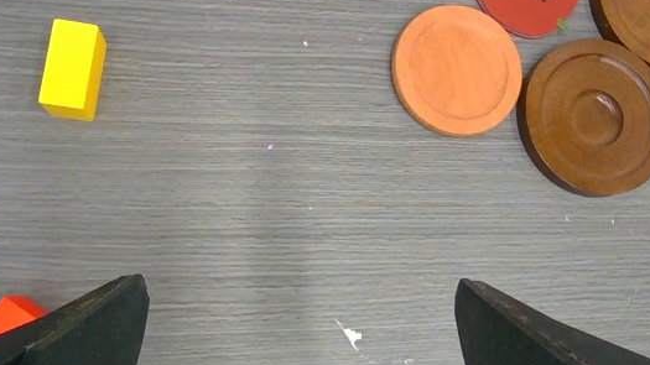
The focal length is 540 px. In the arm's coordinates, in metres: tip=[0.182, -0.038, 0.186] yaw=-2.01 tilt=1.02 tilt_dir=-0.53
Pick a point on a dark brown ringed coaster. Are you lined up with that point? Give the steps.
Dark brown ringed coaster: pixel (596, 108)
Going straight down, the gripper lands at: (261, 291)
Gap right in the image ≈ 0.228 m
Gap up in the image ≈ 0.125 m
Image right, in the arm's axes = (cos(yaw), sin(yaw)) = (cos(-2.01), sin(-2.01)) = (-0.425, -0.905)
Image up, in the arm's axes = (-sin(yaw), cos(yaw)) = (0.905, -0.425)
Move = gap right × image right + gap up × image up = 0.228 × (-0.425, -0.905) + 0.125 × (0.905, -0.425) = (0.016, -0.259) m
New position = tip + move = (0.182, -0.038) + (0.016, -0.259) = (0.198, -0.297) m
Distance to move = √(0.016² + (-0.259)²) = 0.259 m
Lined up (within 0.02 m)? 0.259 ≥ 0.02, so no
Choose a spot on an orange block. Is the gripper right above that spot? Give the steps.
Orange block: pixel (15, 309)
Going straight down, the gripper lands at: (261, 291)
Gap right in the image ≈ -0.131 m
Gap up in the image ≈ -0.011 m
Image right, in the arm's axes = (cos(yaw), sin(yaw)) = (cos(-2.01), sin(-2.01)) = (-0.425, -0.905)
Image up, in the arm's axes = (-sin(yaw), cos(yaw)) = (0.905, -0.425)
Move = gap right × image right + gap up × image up = -0.131 × (-0.425, -0.905) + (-0.011) × (0.905, -0.425) = (0.046, 0.123) m
New position = tip + move = (0.182, -0.038) + (0.046, 0.123) = (0.228, 0.085) m
Distance to move = √(0.046² + 0.123²) = 0.131 m
Lined up (within 0.02 m)? 0.131 ≥ 0.02, so no
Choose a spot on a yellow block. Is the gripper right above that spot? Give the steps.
Yellow block: pixel (74, 64)
Going straight down, the gripper lands at: (261, 291)
Gap right in the image ≈ -0.108 m
Gap up in the image ≈ 0.126 m
Image right, in the arm's axes = (cos(yaw), sin(yaw)) = (cos(-2.01), sin(-2.01)) = (-0.425, -0.905)
Image up, in the arm's axes = (-sin(yaw), cos(yaw)) = (0.905, -0.425)
Move = gap right × image right + gap up × image up = -0.108 × (-0.425, -0.905) + 0.126 × (0.905, -0.425) = (0.160, 0.044) m
New position = tip + move = (0.182, -0.038) + (0.160, 0.044) = (0.342, 0.006) m
Distance to move = √(0.160² + 0.044²) = 0.166 m
Lined up (within 0.02 m)? 0.166 ≥ 0.02, so no
